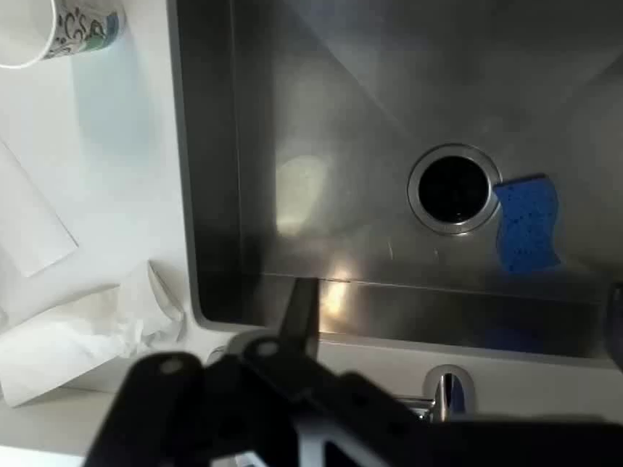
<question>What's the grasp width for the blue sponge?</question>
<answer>Approx. 7.0 centimetres</answer>
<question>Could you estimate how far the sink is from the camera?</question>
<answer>Approx. 65.1 centimetres</answer>
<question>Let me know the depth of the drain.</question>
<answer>Approx. 66.9 centimetres</answer>
